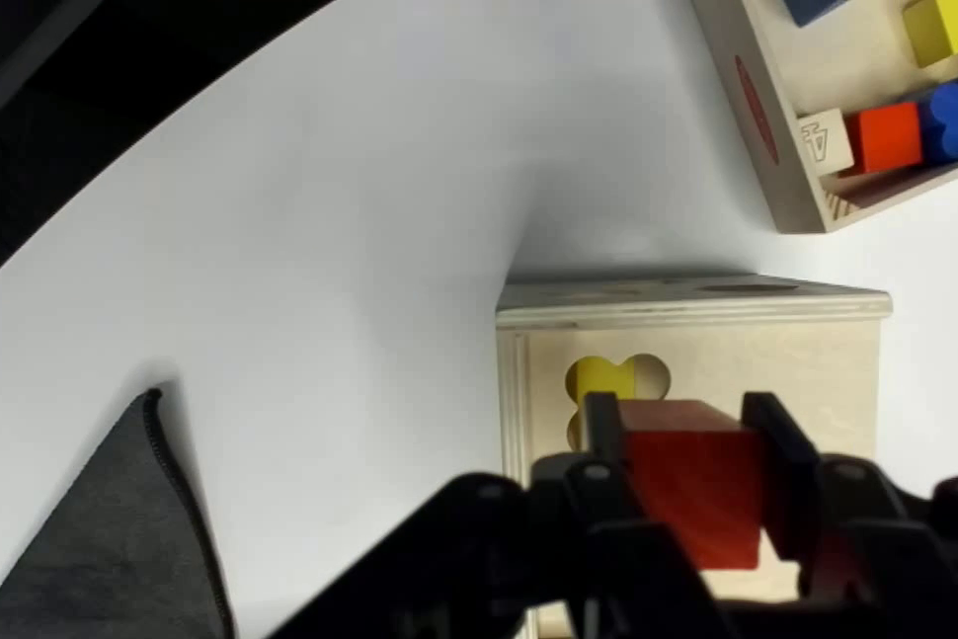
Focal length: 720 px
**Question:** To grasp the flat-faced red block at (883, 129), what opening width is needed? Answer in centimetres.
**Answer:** That'd be about 3.3 cm.

